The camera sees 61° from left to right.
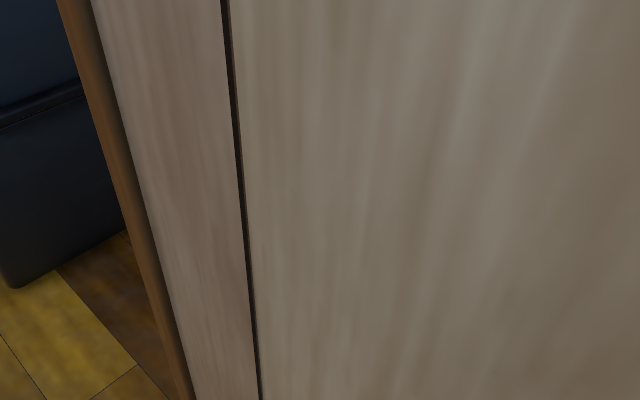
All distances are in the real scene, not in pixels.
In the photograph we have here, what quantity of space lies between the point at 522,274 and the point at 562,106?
4.5 centimetres

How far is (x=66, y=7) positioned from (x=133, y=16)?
0.149 feet

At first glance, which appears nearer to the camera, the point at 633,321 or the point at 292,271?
the point at 633,321

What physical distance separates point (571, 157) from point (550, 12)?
2.8 centimetres

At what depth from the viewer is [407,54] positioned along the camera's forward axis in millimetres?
120

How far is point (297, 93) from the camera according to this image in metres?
0.155

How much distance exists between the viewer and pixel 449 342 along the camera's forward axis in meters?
0.163

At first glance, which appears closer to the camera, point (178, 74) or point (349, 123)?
point (349, 123)

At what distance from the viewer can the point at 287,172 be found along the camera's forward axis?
0.180m

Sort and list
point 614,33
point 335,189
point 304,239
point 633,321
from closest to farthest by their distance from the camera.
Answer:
point 614,33 < point 633,321 < point 335,189 < point 304,239

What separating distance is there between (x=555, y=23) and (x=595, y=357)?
7.7 cm

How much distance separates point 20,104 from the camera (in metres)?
0.730

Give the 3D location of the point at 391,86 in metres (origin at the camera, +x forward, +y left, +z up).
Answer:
(0.128, -0.017, 0.027)

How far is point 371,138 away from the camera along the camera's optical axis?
14.2 centimetres

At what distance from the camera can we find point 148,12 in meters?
0.193

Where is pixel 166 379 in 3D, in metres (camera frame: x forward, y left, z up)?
(0.794, 0.223, -0.261)

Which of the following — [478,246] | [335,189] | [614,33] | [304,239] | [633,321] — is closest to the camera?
[614,33]

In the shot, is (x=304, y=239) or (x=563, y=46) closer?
(x=563, y=46)

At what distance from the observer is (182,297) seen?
0.340 meters

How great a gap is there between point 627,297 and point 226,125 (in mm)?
134

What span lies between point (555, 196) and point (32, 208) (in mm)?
871

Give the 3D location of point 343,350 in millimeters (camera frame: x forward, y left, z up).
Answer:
(216, -9, -60)

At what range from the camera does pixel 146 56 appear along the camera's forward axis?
211mm
